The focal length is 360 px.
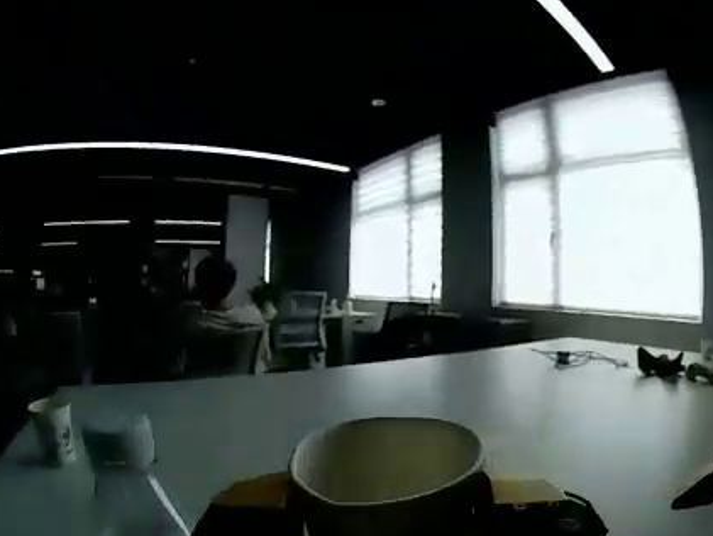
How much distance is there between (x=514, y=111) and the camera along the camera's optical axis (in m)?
2.80

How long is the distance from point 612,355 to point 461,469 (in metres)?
1.47

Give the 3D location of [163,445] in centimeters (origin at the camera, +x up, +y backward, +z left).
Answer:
(-24.8, -42.8, 29.3)

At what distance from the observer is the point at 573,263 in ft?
7.49

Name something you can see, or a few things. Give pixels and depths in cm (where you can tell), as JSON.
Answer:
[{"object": "small cup", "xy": [53, 429]}, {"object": "table", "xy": [613, 440], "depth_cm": 41.5}]

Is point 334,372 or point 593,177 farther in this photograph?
point 593,177

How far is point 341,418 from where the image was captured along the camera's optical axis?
23.45 inches

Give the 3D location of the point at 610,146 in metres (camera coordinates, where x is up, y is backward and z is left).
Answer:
(0.963, -2.027, -1.801)

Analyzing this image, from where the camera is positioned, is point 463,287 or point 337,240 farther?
point 337,240

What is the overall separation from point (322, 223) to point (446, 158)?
2.55m

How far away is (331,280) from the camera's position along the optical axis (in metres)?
5.12

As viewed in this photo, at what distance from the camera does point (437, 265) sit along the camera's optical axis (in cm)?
350.6

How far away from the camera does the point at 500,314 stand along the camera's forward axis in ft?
9.00

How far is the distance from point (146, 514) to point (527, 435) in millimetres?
559

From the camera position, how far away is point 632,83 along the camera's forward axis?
1806mm

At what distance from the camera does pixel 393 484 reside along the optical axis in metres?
0.13

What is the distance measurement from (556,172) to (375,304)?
2.46 m

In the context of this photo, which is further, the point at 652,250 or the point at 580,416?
the point at 652,250
